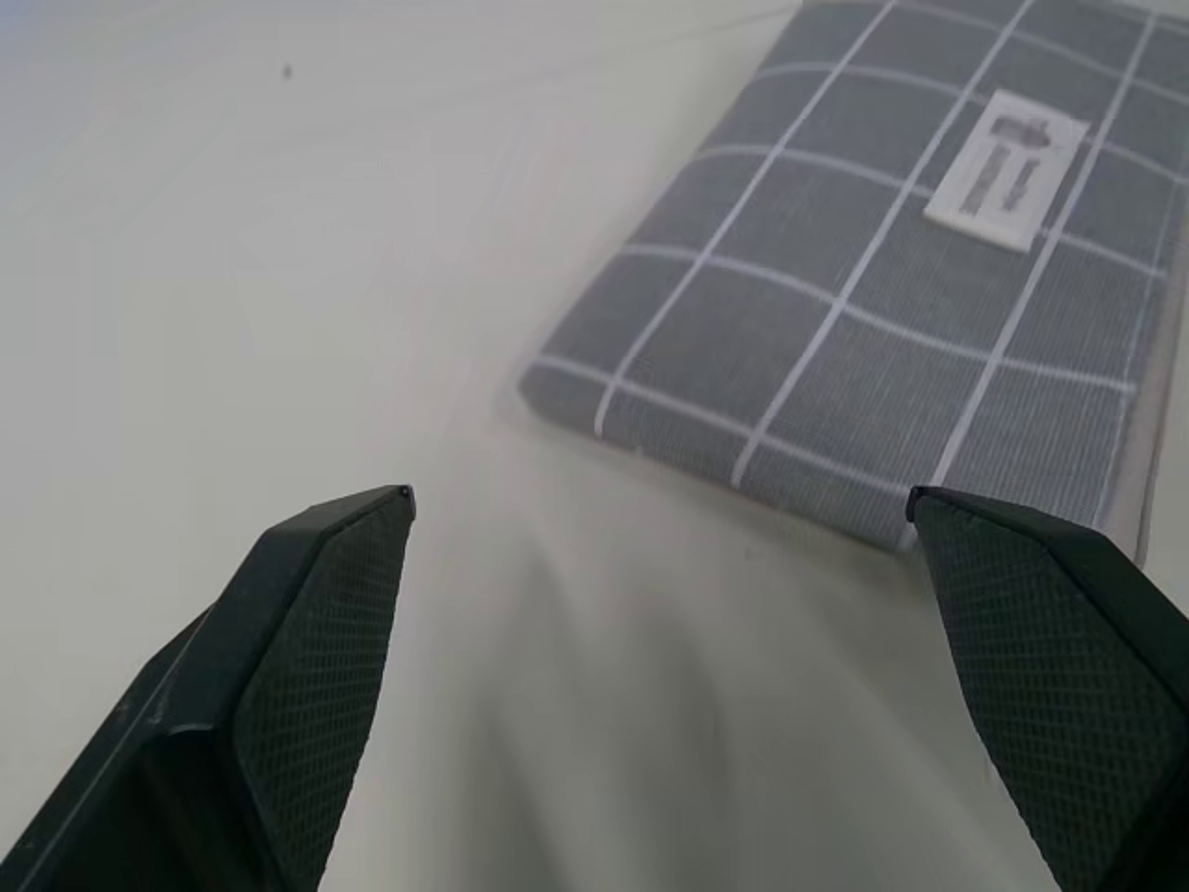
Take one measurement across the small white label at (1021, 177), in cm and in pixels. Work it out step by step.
Actual size ≈ 2.5 cm
Endpoints: (963, 149), (1055, 193)
Size in pixels = sqrt((1055 - 963)^2 + (193 - 149)^2) = 102 px
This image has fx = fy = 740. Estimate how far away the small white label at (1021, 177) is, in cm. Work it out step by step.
Distance from the camera = focal length * actual size / size in pixels = 740 * 2.5 / 102 = 18.1 cm
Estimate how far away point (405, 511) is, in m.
0.103
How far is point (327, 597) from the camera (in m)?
0.073
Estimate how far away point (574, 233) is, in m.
0.207
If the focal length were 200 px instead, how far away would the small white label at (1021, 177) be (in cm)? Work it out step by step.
Distance from the camera = focal length * actual size / size in pixels = 200 * 2.5 / 102 = 4.9 cm
